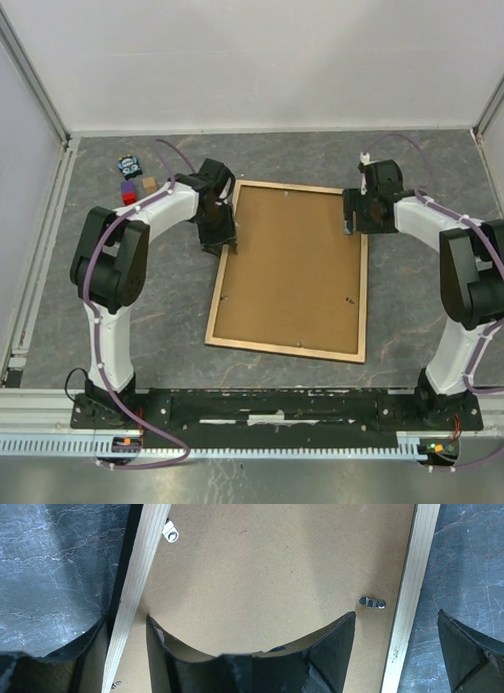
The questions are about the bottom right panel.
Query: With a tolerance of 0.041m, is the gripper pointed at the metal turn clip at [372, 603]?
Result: yes
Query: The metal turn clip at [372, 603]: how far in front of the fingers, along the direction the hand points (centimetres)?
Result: Looks like 1.1cm.
